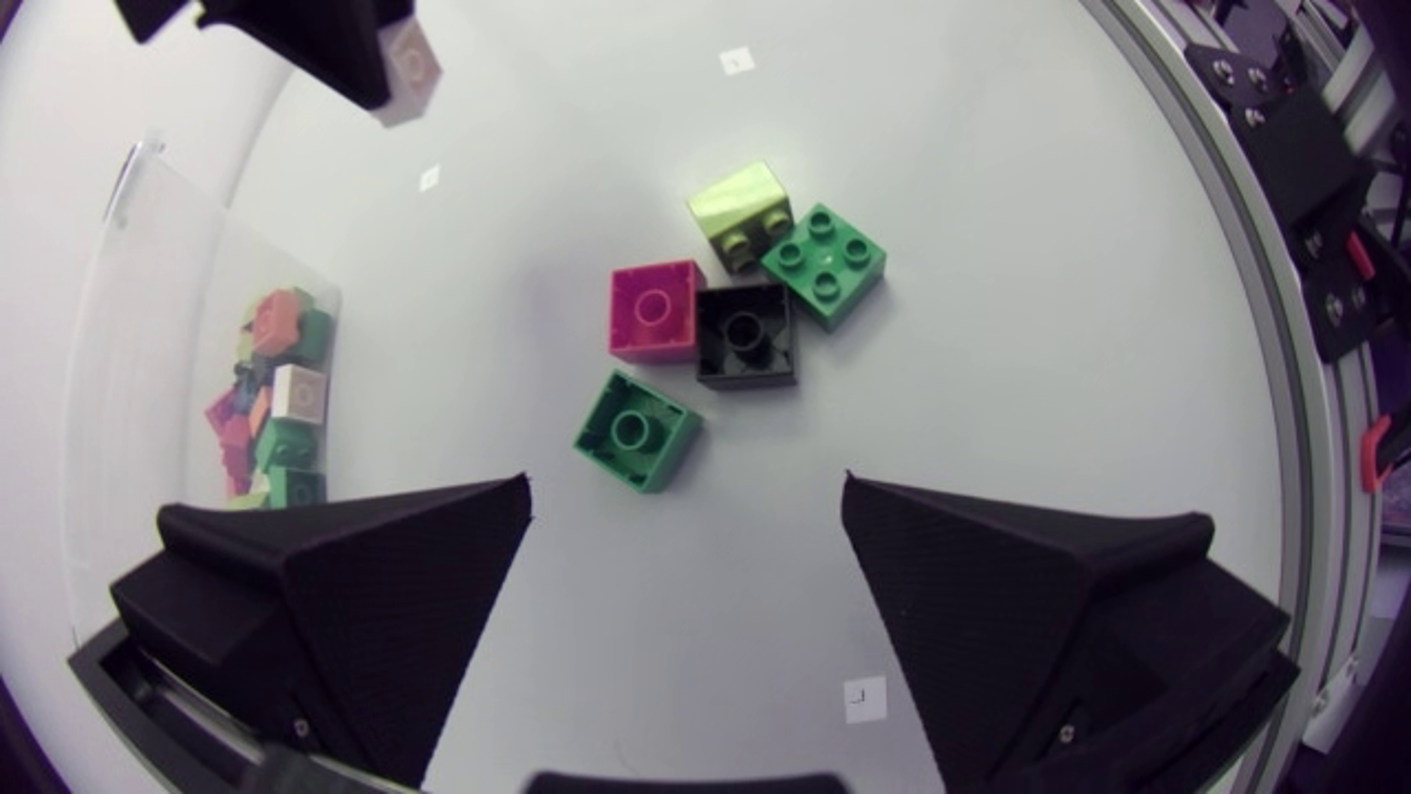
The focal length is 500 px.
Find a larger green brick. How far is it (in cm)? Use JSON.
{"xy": [640, 428], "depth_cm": 17.8}
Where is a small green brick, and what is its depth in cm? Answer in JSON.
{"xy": [825, 261], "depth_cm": 16.2}
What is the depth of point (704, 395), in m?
0.18
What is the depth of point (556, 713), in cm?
16.9
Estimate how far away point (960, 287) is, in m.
0.16
